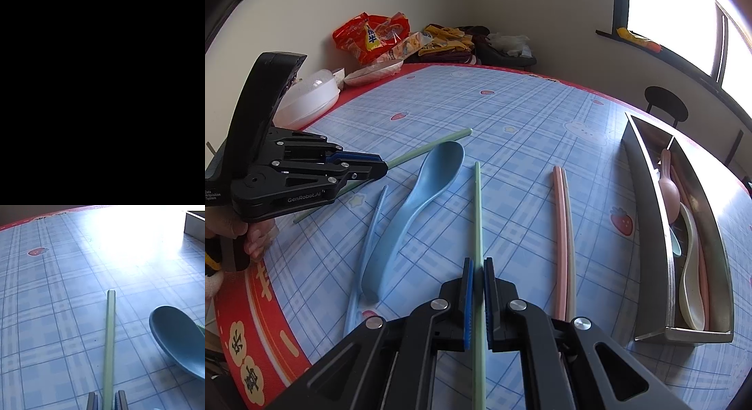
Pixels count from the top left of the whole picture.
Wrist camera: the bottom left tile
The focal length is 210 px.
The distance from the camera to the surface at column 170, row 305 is 0.190 m.
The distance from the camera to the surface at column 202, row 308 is 0.186 m.
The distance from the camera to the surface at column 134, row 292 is 0.207 m.
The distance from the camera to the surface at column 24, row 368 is 0.146 m.
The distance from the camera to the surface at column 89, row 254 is 0.274 m.
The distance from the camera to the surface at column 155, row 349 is 0.153 m.
